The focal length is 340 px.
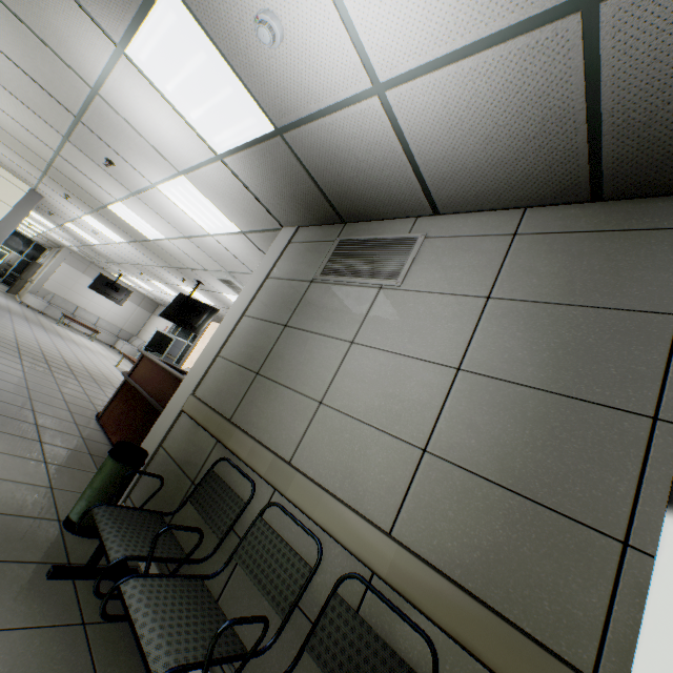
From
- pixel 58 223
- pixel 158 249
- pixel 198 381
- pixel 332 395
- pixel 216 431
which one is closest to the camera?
pixel 332 395

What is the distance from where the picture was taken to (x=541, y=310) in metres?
1.80

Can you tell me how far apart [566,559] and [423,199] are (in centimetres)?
227

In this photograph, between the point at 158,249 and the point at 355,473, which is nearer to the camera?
the point at 355,473

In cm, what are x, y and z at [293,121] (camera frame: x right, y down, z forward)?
(-31, -158, 246)

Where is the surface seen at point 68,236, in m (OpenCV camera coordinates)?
(-10.20, -3.83, 12.82)

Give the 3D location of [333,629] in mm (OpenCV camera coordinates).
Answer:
(-12, 1314, 1510)

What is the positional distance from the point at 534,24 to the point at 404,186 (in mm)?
1172

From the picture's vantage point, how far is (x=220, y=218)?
4621 millimetres

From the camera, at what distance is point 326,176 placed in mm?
2822

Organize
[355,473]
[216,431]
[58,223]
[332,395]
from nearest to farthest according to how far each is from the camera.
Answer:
[355,473] → [332,395] → [216,431] → [58,223]

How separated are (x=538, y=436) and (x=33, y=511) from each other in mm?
3338

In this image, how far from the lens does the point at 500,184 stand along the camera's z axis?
2.12m

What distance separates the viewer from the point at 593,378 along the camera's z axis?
4.95ft

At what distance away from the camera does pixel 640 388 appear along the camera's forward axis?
140 centimetres

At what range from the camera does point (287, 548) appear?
185cm

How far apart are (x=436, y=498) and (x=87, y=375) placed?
29.3 ft

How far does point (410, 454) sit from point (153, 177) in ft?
15.7

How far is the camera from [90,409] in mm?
5512

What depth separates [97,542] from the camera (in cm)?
248

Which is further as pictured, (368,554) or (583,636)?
(368,554)

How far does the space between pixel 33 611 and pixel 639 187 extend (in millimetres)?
3802

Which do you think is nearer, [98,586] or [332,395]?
[98,586]
